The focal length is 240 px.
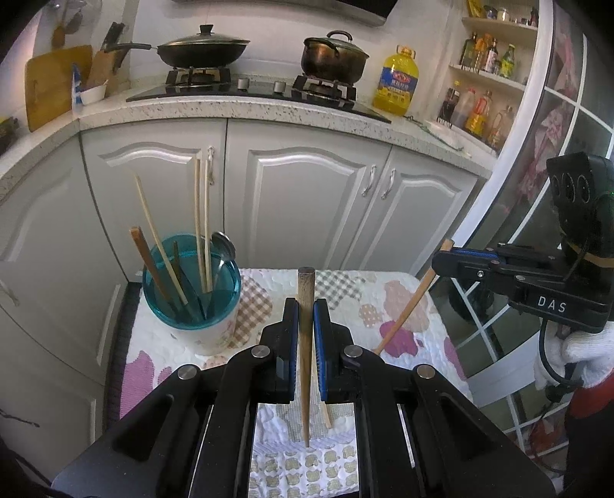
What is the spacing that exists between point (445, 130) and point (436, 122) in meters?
0.193

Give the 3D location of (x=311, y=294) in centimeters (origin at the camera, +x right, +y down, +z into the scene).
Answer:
(0.4, 2.1, 11.6)

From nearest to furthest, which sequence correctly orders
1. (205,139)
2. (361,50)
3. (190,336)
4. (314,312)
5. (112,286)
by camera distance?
1. (314,312)
2. (190,336)
3. (205,139)
4. (361,50)
5. (112,286)

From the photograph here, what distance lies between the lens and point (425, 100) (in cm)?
96.5

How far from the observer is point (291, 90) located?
647 millimetres

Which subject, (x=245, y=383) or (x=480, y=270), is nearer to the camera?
(x=245, y=383)

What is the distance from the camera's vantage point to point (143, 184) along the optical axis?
542 millimetres

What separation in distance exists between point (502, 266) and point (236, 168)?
0.604 m

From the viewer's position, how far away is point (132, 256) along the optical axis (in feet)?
2.385

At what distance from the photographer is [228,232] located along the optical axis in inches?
28.81

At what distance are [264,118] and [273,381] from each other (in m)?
0.537

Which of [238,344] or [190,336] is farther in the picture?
[238,344]

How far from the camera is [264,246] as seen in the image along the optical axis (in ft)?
2.631

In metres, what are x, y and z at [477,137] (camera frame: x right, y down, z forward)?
(0.828, -0.540, 0.807)

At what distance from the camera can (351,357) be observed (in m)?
0.076

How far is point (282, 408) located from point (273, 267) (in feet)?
2.100

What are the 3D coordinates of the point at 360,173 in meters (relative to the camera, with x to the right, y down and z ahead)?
(0.164, -0.225, 0.650)

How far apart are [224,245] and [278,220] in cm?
46.2

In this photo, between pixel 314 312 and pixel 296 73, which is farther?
pixel 296 73

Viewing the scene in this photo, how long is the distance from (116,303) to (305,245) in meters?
0.782

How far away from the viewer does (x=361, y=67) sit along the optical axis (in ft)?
2.000

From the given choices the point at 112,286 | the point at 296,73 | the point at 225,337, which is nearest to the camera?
the point at 225,337

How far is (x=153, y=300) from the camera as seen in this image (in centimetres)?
23.0
